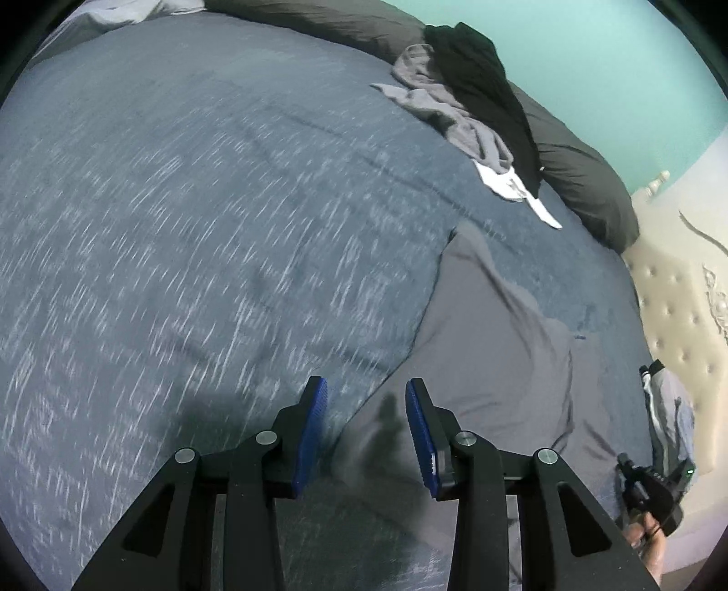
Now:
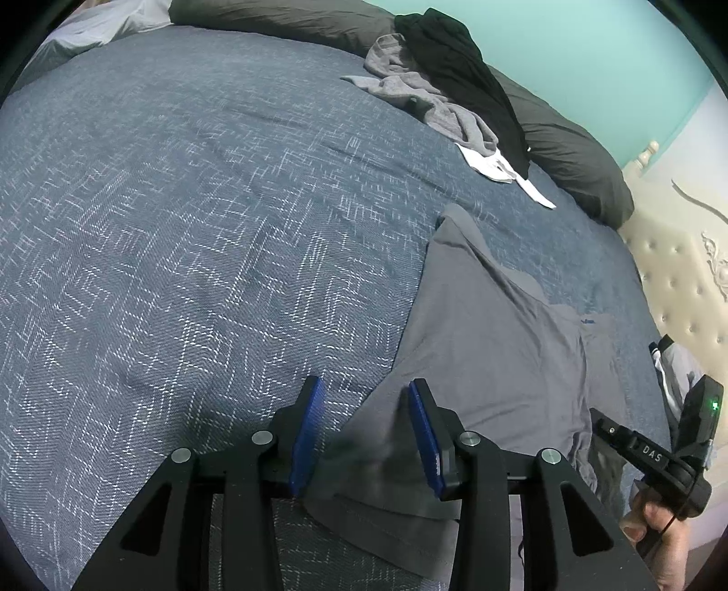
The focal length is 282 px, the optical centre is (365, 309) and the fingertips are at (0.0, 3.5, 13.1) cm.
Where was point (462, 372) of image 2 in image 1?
[462, 372]
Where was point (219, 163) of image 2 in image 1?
[266, 163]
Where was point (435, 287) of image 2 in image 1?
[444, 294]
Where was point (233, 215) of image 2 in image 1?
[282, 215]
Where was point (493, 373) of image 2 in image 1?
[489, 376]
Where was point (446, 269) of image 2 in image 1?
[454, 279]
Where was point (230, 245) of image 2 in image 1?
[280, 241]
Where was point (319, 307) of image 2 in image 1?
[353, 301]
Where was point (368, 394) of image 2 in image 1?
[381, 384]
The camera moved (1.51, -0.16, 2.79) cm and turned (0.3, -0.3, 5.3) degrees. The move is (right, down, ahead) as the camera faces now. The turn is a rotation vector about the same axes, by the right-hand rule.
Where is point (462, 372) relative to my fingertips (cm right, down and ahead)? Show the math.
Match in image 1: (462, 372)
Lens distortion: small
Without the rotation = (462, 372) rotated by (-0.3, 0.3, -5.3) degrees = (469, 364)
Disparity in y = 364 - 372 = -8 px, too small to triangulate
Estimated depth ~ 15.3 cm
Right of the camera ~ 5.6 cm
Down from the camera ~ 3.6 cm
Offset = (right, down, depth) - fingertips = (5.6, 3.6, 15.3) - (0.0, 3.5, 13.1) = (5.6, 0.1, 2.2) cm
Between the fingers? no
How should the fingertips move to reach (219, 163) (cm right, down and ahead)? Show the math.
Match in image 1: (266, 163)
Lens distortion: too large to triangulate
Estimated depth ~ 14.6 cm
Right of the camera ~ -9.5 cm
Down from the camera ~ -9.5 cm
Offset = (right, down, depth) - fingertips = (-9.5, -9.5, 14.6) - (0.0, 3.5, 13.1) = (-9.5, -13.0, 1.5) cm
Between the fingers? no
